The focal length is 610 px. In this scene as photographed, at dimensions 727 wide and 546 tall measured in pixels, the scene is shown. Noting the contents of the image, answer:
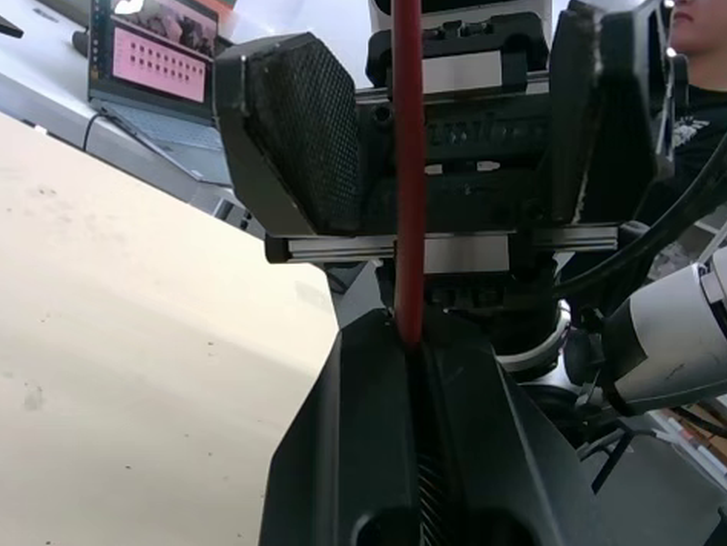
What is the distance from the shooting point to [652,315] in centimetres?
31.3

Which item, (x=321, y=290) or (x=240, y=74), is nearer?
(x=240, y=74)

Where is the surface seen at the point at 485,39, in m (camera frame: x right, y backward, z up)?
(0.027, -0.134, 0.052)

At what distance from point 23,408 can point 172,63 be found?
82.5cm

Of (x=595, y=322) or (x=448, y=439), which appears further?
(x=595, y=322)

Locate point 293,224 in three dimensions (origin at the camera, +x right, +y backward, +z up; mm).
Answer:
(-11, -92, 7)

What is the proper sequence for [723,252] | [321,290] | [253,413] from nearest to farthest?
1. [723,252]
2. [253,413]
3. [321,290]

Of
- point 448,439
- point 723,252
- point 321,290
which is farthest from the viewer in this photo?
point 321,290

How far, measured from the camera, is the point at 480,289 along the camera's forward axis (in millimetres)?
136

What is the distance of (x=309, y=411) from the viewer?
6.9 cm

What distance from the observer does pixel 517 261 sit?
0.427ft

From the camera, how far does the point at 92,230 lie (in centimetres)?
50.0

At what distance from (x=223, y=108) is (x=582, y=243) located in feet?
0.273

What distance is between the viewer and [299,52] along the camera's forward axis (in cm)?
8.2

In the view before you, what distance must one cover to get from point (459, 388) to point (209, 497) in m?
0.272

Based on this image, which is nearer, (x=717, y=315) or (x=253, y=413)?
(x=717, y=315)

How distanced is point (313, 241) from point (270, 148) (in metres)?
0.055

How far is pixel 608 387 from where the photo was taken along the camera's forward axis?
1.080 ft

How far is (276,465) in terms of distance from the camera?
0.066 metres

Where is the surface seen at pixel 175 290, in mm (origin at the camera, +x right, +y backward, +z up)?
(-154, -485, -15)

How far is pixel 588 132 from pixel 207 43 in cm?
111.1

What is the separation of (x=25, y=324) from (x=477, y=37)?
31.6cm

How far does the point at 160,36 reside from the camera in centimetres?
95.5
